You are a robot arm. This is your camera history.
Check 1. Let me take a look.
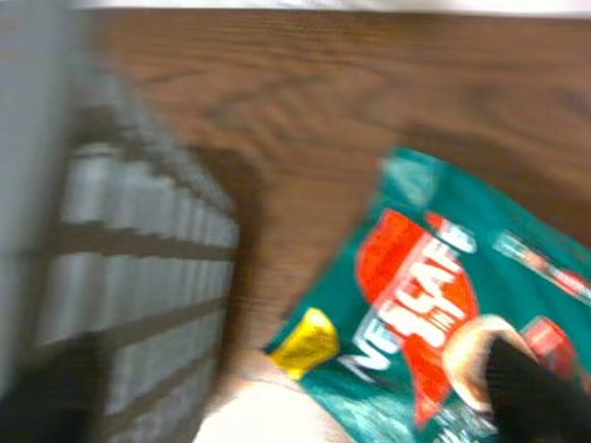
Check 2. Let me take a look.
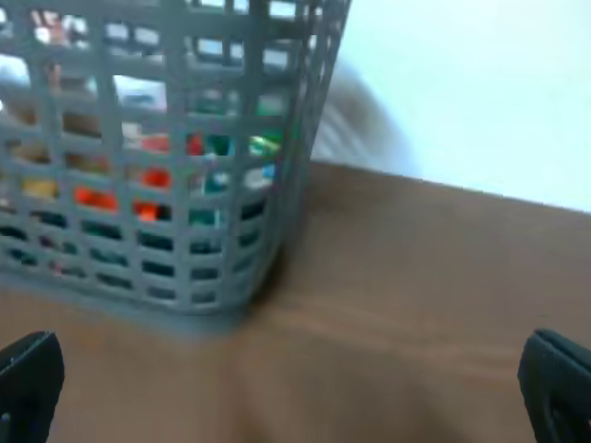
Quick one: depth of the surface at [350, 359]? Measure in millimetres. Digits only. 314
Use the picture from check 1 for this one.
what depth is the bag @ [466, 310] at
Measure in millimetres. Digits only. 264
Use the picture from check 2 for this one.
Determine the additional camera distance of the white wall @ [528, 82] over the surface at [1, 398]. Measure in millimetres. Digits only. 448
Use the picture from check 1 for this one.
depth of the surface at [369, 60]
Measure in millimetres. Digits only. 364
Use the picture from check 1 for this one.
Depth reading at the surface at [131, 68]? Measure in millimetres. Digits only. 406
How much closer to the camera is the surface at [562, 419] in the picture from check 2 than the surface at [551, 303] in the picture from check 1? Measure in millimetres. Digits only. 155
